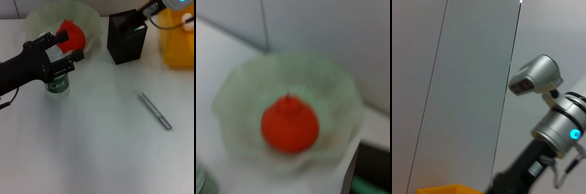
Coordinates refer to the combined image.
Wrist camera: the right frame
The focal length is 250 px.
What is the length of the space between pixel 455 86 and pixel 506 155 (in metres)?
0.349

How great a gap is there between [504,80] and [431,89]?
378 mm

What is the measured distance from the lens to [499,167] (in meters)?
0.842

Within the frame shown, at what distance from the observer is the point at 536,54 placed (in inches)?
34.32

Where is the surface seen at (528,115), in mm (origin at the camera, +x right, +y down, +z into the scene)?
(134, 61, 840)

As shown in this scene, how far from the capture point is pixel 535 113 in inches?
32.73

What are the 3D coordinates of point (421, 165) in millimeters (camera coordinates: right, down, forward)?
(-145, 148, 530)

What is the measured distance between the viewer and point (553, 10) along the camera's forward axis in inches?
34.67

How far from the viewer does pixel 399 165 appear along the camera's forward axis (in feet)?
1.559

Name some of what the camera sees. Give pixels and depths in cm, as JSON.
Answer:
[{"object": "trash can", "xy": [443, 188], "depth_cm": 57.6}]

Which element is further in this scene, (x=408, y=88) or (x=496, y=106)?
(x=496, y=106)

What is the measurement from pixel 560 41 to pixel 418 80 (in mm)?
541

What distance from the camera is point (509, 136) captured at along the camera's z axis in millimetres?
851

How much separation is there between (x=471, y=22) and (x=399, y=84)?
0.944ft

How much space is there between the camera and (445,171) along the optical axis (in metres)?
0.609

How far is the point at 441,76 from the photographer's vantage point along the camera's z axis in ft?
1.853

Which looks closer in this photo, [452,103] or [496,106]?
[452,103]

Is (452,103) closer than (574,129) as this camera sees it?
No
